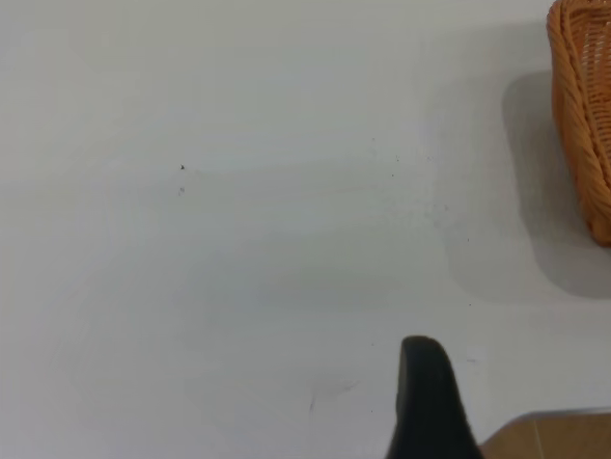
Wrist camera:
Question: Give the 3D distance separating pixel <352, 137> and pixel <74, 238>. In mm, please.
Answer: Around 226 millimetres, point to point.

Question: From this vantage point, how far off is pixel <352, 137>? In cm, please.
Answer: 51.0 centimetres, roughly.

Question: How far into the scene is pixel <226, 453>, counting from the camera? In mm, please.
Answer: Somewhere near 399 millimetres.

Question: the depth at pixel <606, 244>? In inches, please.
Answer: Roughly 17.8 inches from the viewpoint.

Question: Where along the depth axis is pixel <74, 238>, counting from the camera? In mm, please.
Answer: Roughly 471 millimetres from the viewpoint.

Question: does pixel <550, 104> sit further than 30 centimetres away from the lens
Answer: yes

